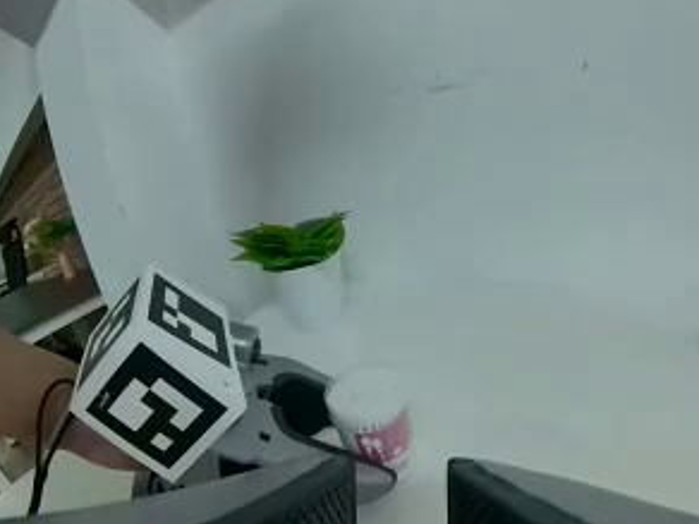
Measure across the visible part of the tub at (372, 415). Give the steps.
Actual span ~ 5.0 cm
Opposite edges: (331, 419), (408, 419)
Apparent span = 408 - 331 = 77 px
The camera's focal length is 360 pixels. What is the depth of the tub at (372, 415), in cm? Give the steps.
Distance = focal length * actual span / apparent span = 360 * 5.0 / 77 = 23.4 cm
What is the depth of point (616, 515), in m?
0.062
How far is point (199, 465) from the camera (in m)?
0.160
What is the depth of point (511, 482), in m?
0.083
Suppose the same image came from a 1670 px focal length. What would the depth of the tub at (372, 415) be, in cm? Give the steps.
Distance = focal length * actual span / apparent span = 1670 * 5.0 / 77 = 108.4 cm
